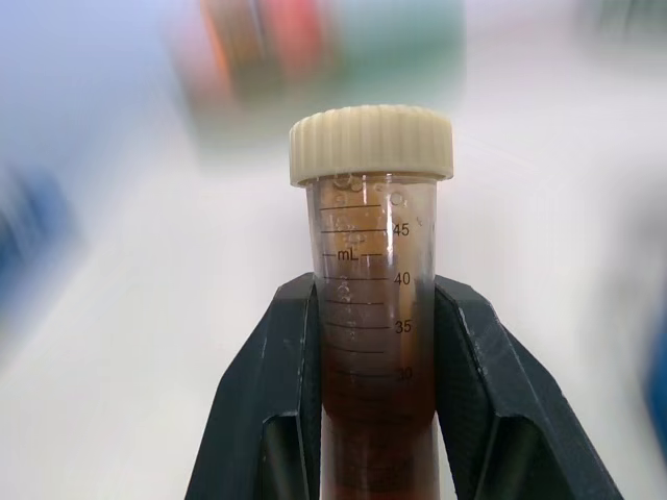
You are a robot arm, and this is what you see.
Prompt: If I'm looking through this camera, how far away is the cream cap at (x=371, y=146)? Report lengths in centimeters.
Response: 7.3 centimeters

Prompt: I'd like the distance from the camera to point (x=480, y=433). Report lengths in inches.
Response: 2.4 inches

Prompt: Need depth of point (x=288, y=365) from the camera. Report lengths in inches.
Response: 2.5 inches

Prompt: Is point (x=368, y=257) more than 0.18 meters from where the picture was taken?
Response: no

